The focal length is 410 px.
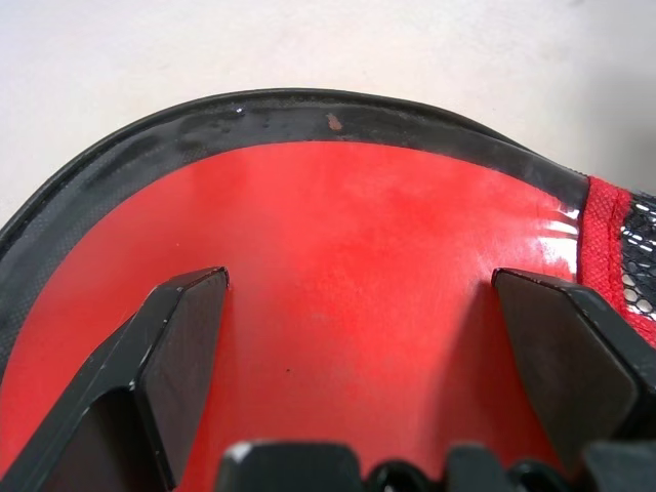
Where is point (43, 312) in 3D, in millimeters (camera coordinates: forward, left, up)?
(103, 74, -17)

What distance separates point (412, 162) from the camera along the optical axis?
0.417 ft

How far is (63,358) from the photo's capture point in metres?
0.097

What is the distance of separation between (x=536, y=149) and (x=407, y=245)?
0.075 meters

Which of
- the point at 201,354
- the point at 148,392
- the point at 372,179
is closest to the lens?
the point at 148,392

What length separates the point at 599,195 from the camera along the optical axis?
11.9 cm

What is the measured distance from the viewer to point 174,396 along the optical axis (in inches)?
2.71

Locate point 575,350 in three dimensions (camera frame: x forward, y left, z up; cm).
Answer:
(7.1, -4.4, -1.8)

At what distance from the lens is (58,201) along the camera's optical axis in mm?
118

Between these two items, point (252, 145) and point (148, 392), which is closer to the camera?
point (148, 392)

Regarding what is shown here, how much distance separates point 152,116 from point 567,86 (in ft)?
0.527

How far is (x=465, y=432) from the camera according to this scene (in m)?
0.088

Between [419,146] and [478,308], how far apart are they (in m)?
0.057

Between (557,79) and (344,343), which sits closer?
(344,343)

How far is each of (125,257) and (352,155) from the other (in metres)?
0.073

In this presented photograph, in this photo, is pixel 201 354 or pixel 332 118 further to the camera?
pixel 332 118

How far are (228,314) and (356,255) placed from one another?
37 millimetres

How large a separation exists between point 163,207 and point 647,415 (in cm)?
11.8

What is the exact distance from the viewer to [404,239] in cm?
11.3

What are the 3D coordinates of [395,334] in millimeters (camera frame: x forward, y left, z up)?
(102, -17, -22)

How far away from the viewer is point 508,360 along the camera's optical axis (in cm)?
9.6

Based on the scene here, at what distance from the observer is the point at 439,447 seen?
8.8 centimetres

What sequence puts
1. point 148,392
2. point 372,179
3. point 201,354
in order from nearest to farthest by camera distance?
point 148,392
point 201,354
point 372,179
